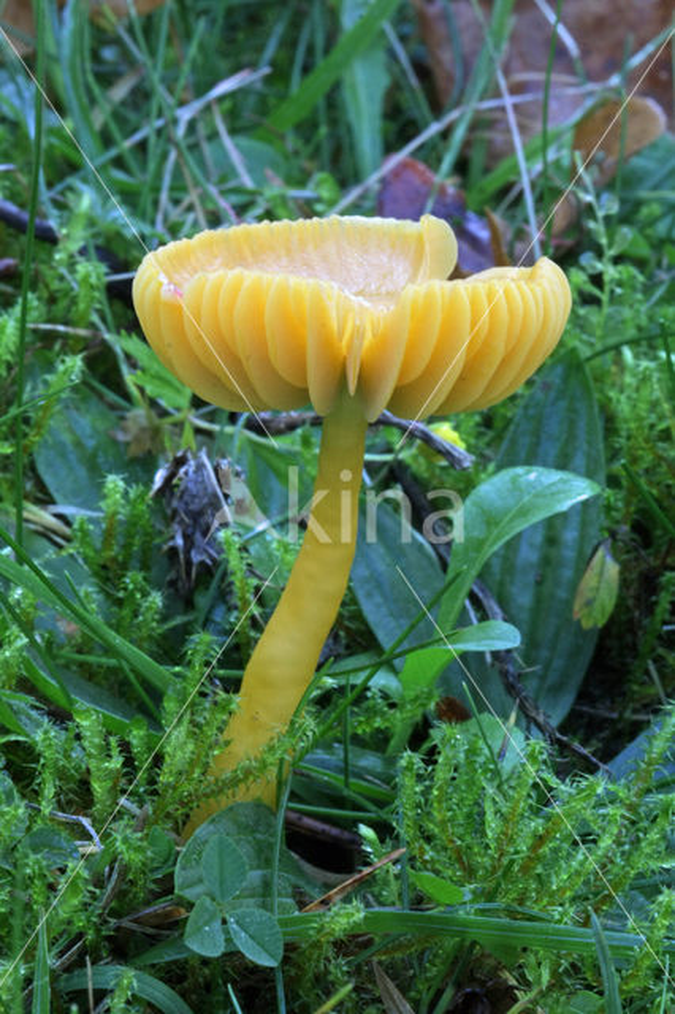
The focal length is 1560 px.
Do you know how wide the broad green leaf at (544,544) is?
1.6 cm.
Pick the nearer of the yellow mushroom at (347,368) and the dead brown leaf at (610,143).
The yellow mushroom.
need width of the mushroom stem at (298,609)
0.6 cm.
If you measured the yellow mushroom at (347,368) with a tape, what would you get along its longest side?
6.4 cm.
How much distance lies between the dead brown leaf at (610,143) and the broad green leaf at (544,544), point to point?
10.9 cm.
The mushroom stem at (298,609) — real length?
4.7 cm.
